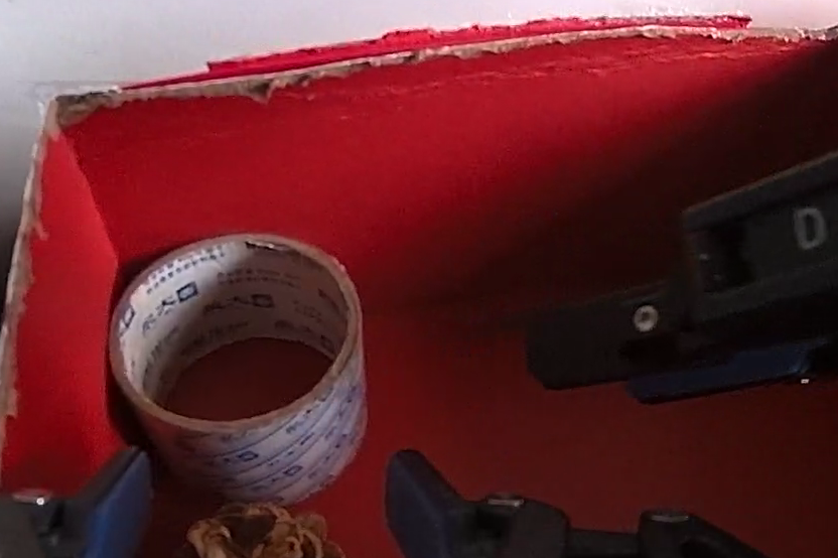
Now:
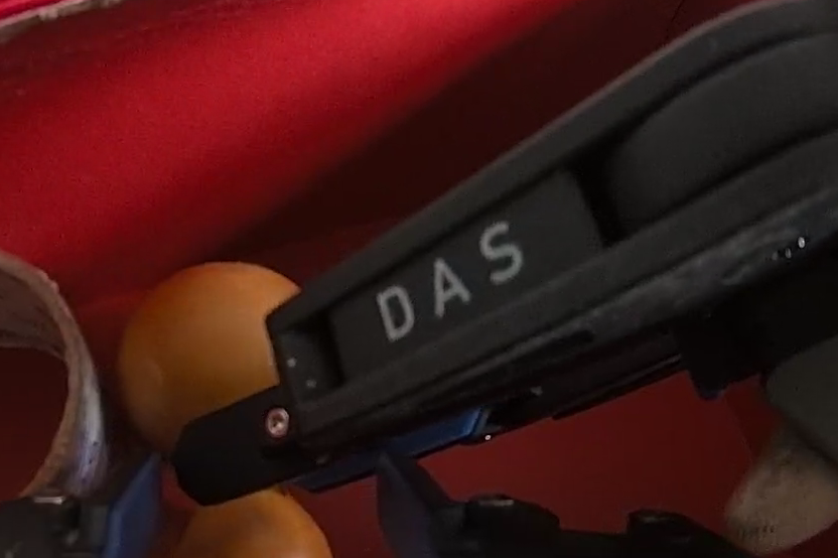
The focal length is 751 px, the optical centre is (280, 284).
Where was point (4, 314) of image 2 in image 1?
[289, 302]
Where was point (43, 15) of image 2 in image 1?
[372, 62]
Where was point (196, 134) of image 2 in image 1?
[458, 175]
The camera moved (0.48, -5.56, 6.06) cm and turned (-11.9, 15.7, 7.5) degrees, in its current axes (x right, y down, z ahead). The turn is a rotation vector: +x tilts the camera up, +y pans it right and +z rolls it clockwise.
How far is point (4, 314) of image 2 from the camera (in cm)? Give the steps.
Same point in image 1: (289, 302)
Lens distortion: too large to triangulate
Depth by eye ~ 21.0 cm
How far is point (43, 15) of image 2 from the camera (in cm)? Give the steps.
Same point in image 1: (372, 62)
Lens distortion: too large to triangulate
Depth by eye ~ 13.6 cm
